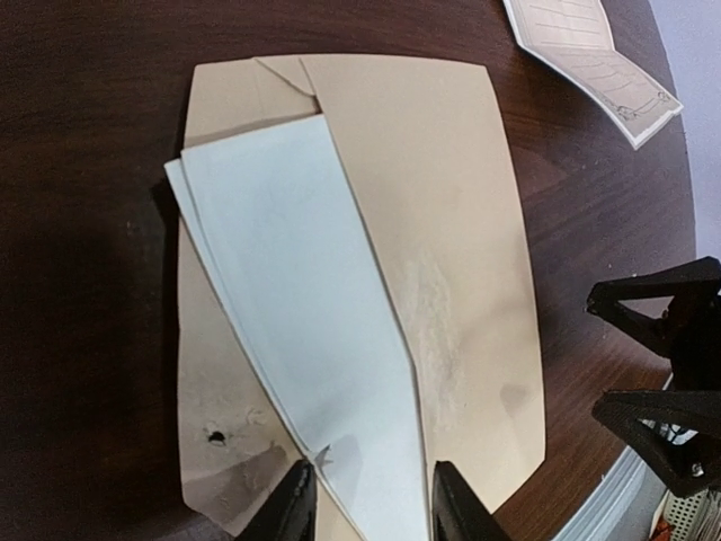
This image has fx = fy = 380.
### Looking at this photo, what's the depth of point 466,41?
About 14.5 cm

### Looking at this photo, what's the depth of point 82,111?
About 7.3 cm

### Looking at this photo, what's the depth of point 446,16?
About 13.8 cm

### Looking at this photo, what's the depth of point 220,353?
About 9.7 cm

